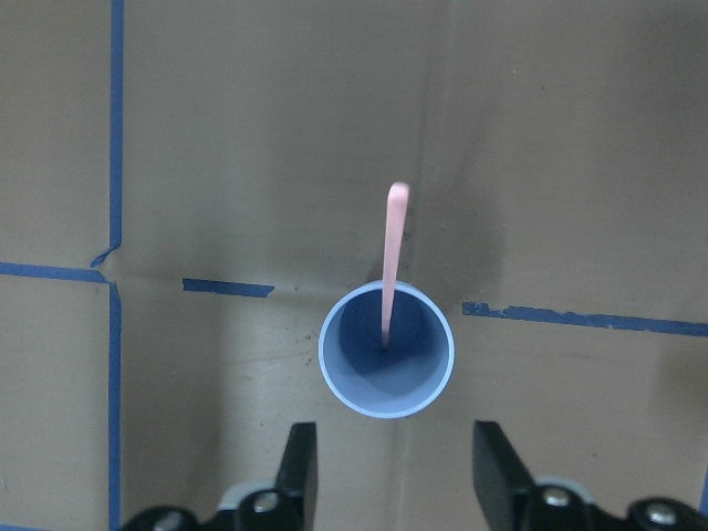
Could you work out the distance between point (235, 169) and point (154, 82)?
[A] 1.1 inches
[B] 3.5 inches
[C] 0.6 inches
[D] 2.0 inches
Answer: B
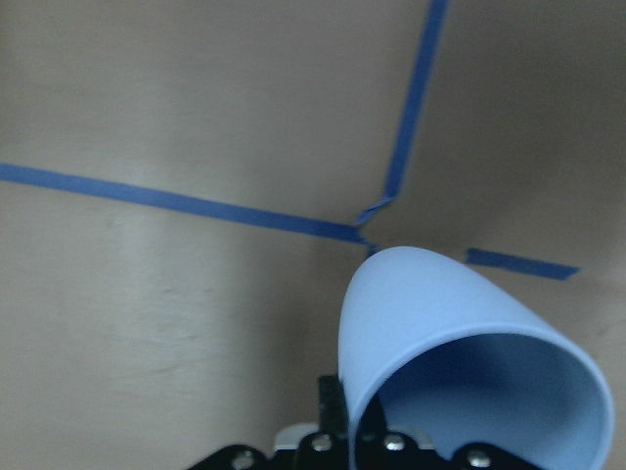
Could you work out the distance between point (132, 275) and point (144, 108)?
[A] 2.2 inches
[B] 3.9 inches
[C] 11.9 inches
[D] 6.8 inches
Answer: B
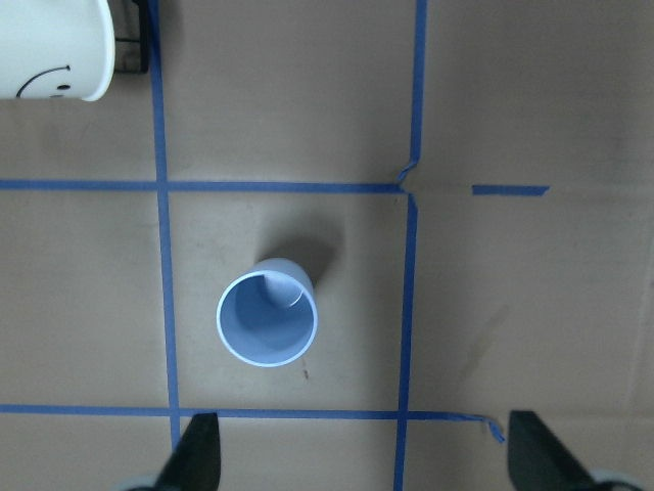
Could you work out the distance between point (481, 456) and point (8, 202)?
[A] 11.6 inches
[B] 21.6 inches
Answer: B
